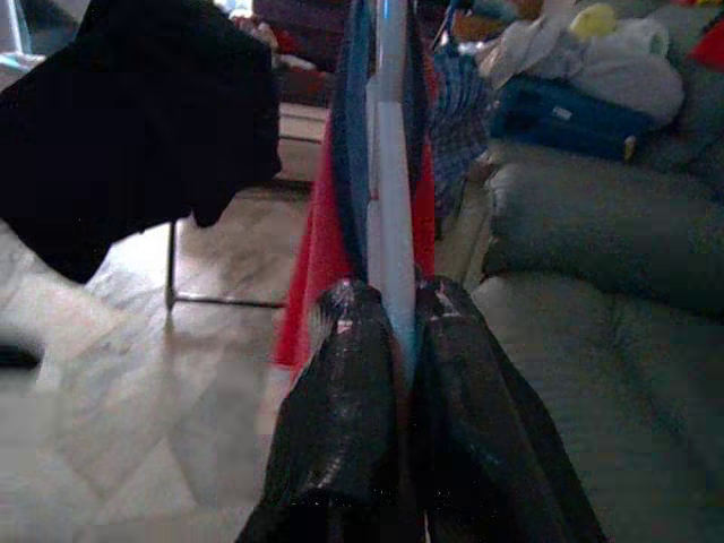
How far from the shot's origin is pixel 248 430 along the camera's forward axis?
892 mm

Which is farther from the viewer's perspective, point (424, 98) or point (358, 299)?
point (424, 98)

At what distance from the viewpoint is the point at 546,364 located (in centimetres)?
56.2

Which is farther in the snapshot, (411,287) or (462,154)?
(462,154)

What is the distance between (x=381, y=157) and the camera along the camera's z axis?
0.335 ft

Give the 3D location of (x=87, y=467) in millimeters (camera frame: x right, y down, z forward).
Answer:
(-480, 353, 805)

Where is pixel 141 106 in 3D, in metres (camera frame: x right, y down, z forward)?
(-0.256, -0.188, 0.535)

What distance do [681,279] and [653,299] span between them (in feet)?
0.192

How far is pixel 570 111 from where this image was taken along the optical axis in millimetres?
952

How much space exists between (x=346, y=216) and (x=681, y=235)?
884 mm

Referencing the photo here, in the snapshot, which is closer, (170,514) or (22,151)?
(22,151)

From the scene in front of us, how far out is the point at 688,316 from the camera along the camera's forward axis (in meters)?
0.787

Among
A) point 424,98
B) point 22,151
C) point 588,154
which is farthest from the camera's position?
point 588,154

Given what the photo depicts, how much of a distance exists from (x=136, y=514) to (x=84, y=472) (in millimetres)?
130

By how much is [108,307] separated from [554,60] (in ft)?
3.810

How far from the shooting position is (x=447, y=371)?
6.3 cm

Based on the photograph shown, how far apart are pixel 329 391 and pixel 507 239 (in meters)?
0.744

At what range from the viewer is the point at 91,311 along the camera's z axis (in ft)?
3.664

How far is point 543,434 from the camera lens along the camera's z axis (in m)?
0.062

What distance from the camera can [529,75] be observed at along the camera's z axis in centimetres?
93.7

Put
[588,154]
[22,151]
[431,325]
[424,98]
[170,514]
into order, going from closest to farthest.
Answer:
[431,325], [424,98], [22,151], [170,514], [588,154]

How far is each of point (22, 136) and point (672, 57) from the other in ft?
3.779

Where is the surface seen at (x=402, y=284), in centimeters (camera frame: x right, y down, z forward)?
(0.8, 0.3, 8.4)
